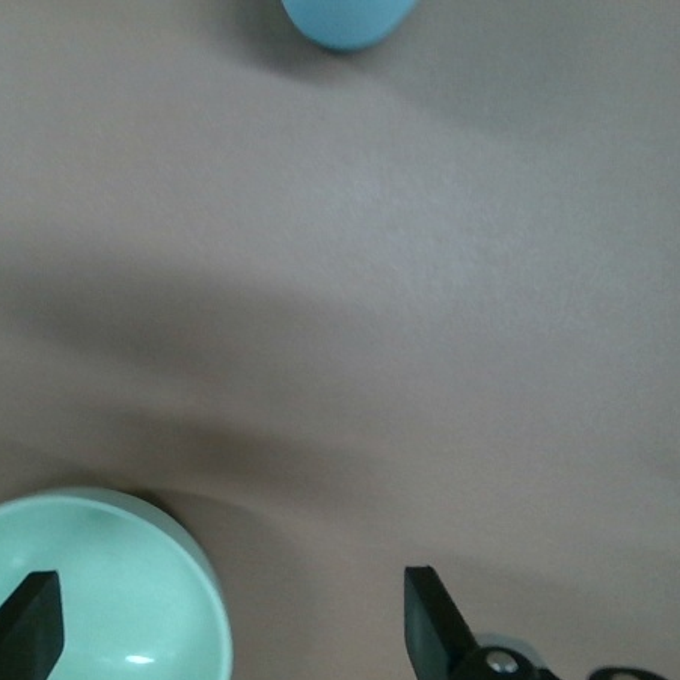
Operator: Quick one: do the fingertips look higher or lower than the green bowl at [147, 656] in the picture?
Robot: The fingertips are higher in the picture.
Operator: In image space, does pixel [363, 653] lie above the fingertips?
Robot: No.
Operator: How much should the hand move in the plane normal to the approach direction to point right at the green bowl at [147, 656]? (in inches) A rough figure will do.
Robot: The gripper should go 2 in to the left and 4 in down.
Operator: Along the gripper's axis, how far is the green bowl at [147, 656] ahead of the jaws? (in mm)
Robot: Estimated 116 mm.
